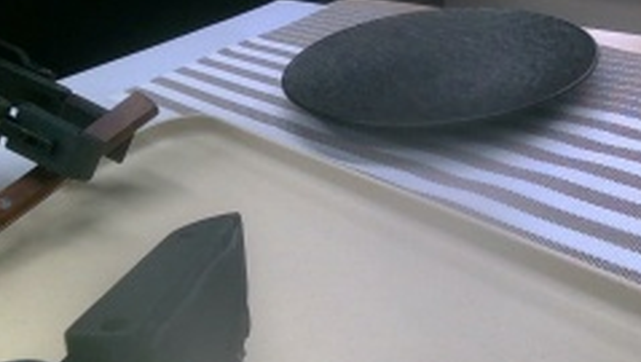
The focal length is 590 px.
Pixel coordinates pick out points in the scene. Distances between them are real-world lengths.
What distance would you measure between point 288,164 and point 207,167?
0.051 meters

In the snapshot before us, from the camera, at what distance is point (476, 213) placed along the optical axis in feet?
0.868

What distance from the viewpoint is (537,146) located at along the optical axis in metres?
0.305

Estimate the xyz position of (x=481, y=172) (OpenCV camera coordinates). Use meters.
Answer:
(0.083, -0.004, 0.293)

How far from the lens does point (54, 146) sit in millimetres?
294

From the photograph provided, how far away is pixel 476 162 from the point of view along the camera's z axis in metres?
0.303

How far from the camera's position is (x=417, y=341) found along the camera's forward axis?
20.3cm

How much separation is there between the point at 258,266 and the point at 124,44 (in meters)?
0.711

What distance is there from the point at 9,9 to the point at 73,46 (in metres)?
0.082

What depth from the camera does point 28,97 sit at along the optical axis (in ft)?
1.090

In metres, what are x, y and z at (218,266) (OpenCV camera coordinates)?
(-0.014, 0.012, 0.082)

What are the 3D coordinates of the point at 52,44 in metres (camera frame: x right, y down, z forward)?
(-0.342, -0.176, 0.821)

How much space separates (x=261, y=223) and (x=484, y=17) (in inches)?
10.53

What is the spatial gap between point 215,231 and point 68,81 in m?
0.497

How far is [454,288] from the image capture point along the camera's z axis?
22.1cm

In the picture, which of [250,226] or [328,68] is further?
[328,68]

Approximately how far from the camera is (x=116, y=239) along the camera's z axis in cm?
30.1

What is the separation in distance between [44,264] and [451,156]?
0.208 metres

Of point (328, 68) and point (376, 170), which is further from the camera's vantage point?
point (328, 68)

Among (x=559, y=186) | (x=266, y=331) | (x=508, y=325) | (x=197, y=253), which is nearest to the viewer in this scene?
(x=197, y=253)

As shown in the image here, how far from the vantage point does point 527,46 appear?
396 mm

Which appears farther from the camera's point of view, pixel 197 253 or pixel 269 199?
pixel 269 199

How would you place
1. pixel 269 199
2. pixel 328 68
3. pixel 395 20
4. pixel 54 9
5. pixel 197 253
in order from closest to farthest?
pixel 197 253, pixel 269 199, pixel 328 68, pixel 395 20, pixel 54 9
